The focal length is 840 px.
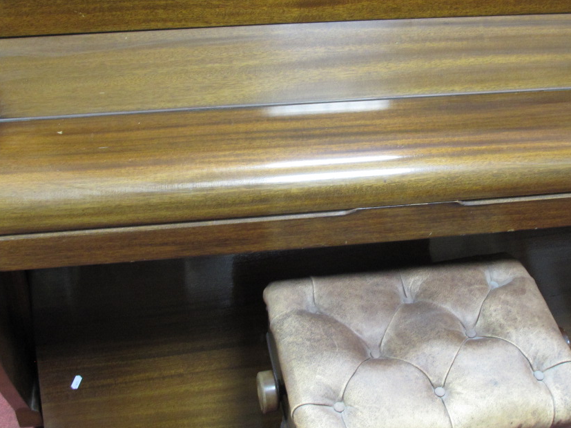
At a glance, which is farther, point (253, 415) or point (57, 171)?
point (253, 415)

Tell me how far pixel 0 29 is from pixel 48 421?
2.58 feet

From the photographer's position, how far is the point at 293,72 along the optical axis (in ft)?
4.65

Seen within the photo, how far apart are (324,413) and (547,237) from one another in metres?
0.82

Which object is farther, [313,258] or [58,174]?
[313,258]

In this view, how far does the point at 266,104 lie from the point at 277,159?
144mm

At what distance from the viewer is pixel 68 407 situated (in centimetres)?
173

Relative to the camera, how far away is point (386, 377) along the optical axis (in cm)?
129

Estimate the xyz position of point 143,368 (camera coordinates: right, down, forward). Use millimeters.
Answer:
(-285, 315, 1739)

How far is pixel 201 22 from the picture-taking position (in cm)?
142

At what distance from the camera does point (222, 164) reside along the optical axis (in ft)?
4.24

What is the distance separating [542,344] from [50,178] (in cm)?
82

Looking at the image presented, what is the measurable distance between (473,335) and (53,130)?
2.51ft

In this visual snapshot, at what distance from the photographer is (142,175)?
4.19 feet

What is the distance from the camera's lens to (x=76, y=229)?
1.29 m

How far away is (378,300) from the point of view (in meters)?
1.43

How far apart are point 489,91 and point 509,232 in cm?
44

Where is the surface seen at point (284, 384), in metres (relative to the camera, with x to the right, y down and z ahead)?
(0.00, 0.29, 1.42)

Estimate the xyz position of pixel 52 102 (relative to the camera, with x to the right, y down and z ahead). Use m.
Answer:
(-0.38, -0.18, 1.40)

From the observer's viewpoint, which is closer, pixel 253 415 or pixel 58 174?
pixel 58 174

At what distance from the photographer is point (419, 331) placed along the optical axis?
1.37 meters
